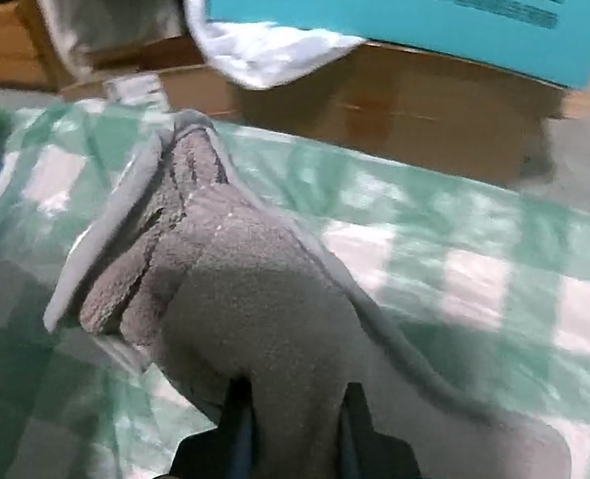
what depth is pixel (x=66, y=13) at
Close to 62.0 centimetres.
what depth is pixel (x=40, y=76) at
Close to 79.4 centimetres.
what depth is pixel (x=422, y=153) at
Close to 52.8 centimetres.
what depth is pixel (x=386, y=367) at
Close to 14.6 centimetres.
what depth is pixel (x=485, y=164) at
Close to 53.6 centimetres.
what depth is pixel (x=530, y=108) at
Close to 44.1 centimetres.
